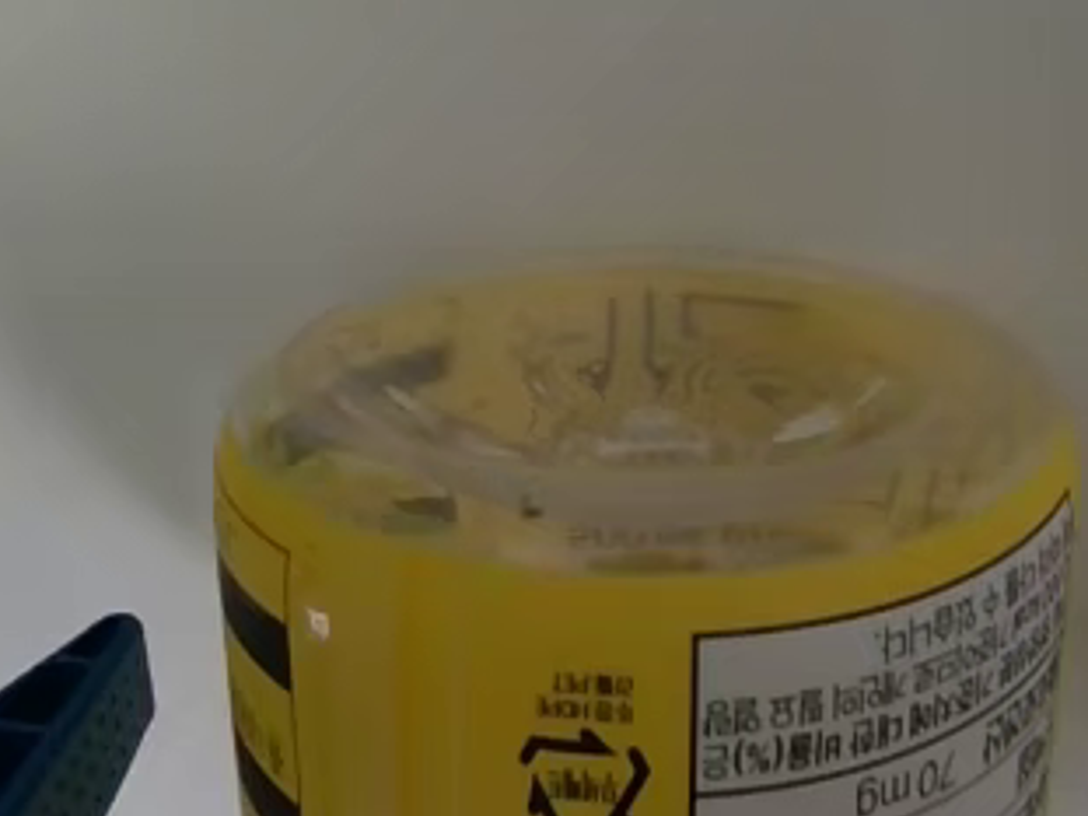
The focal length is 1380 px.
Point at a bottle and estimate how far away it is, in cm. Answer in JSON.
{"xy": [641, 796], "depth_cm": 7.7}
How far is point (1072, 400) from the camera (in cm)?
12.9
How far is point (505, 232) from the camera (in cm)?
14.1
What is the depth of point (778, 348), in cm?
13.1
